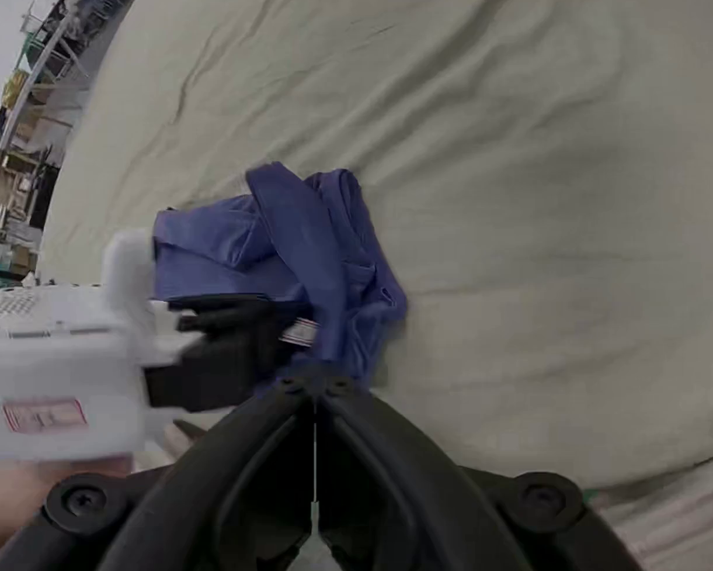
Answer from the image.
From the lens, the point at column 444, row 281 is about 22cm away.
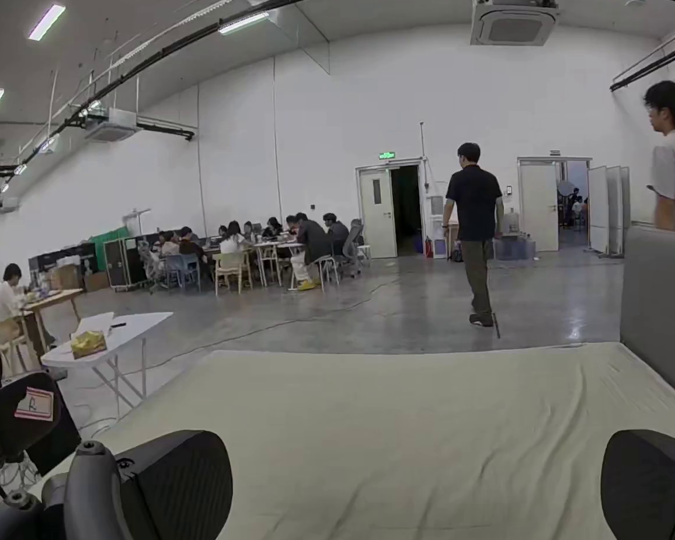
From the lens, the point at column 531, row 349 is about 116cm away.
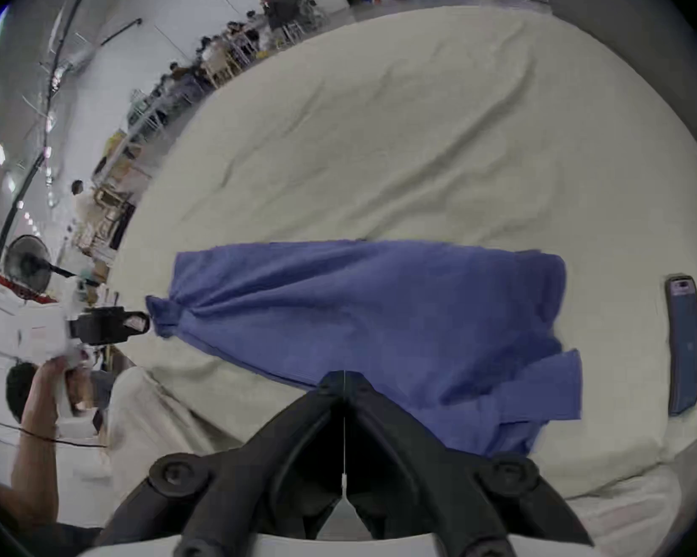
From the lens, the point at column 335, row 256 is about 25cm away.
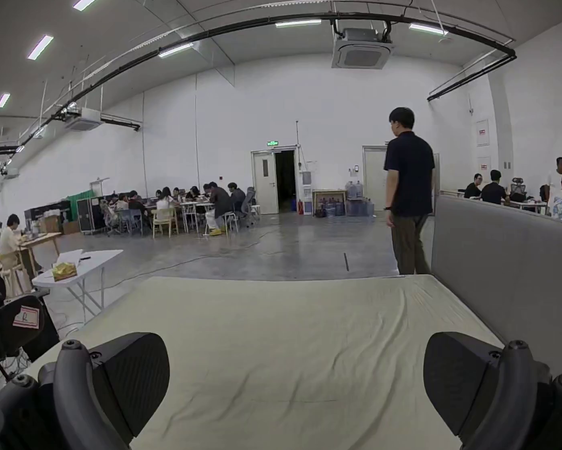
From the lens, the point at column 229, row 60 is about 621cm away.
